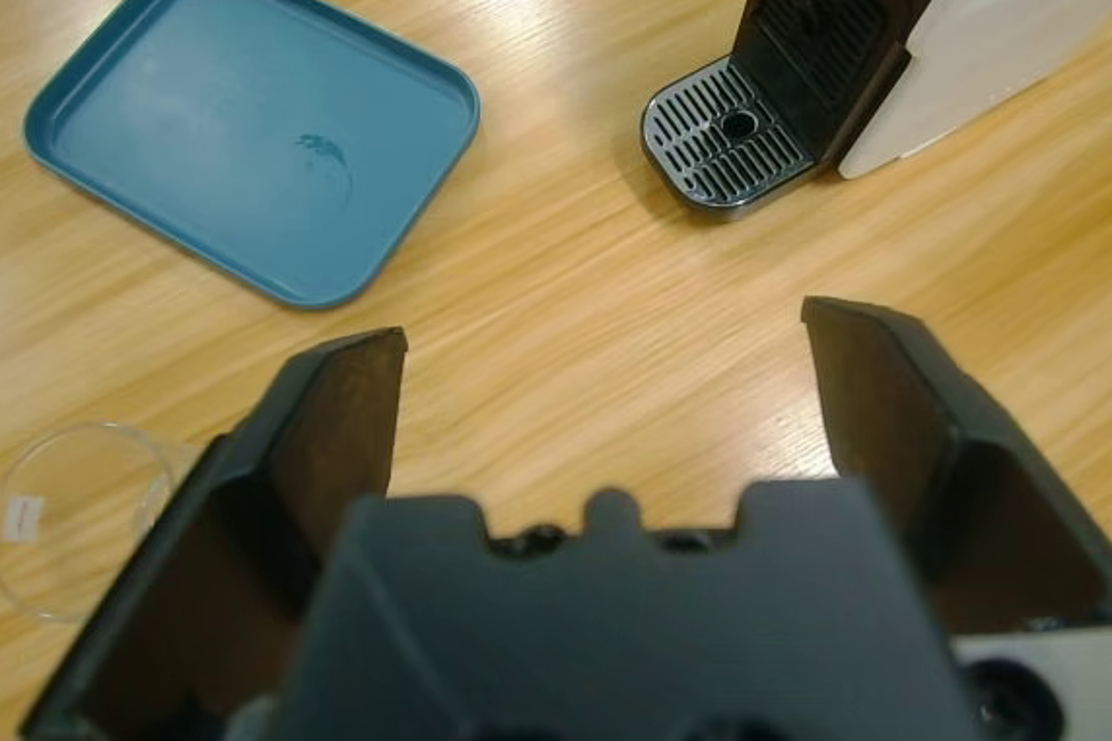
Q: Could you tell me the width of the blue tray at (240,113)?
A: About 17 centimetres.
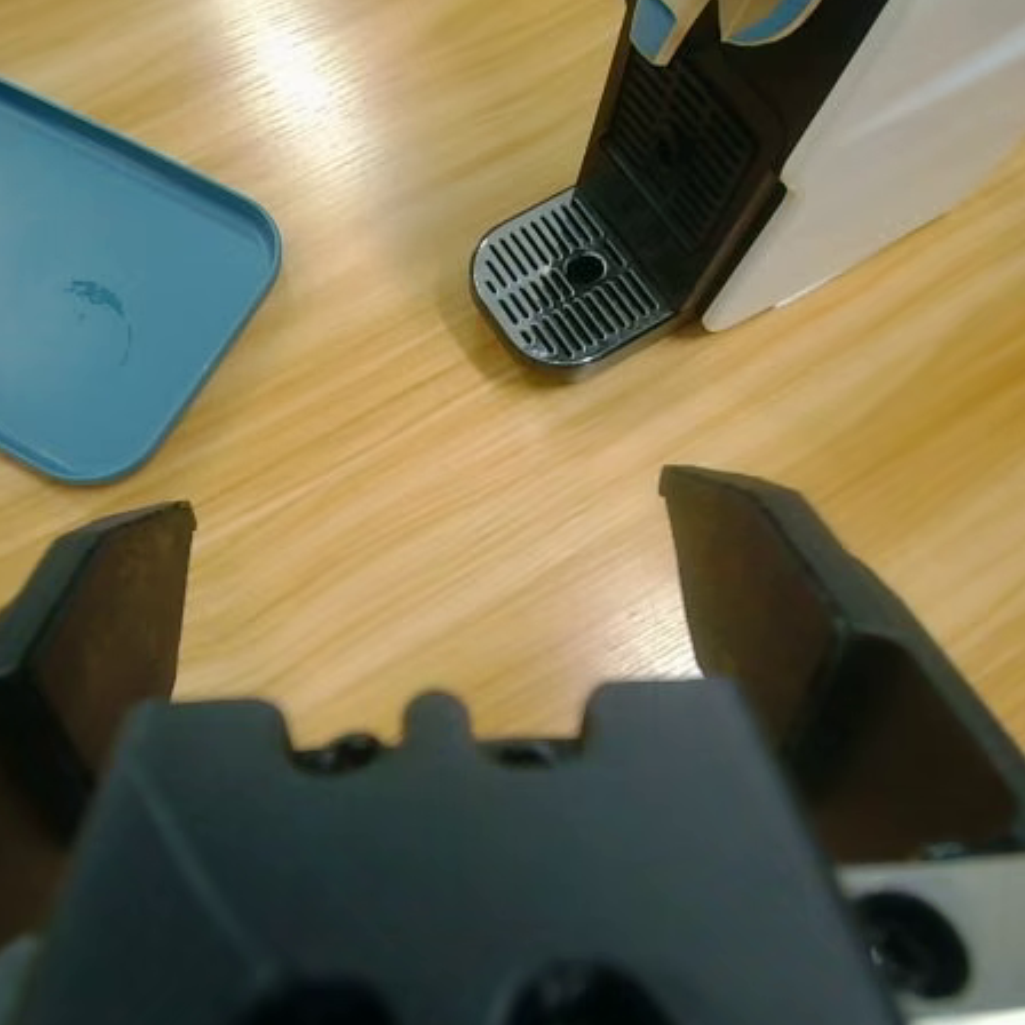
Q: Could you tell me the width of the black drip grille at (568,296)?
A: About 7 centimetres.
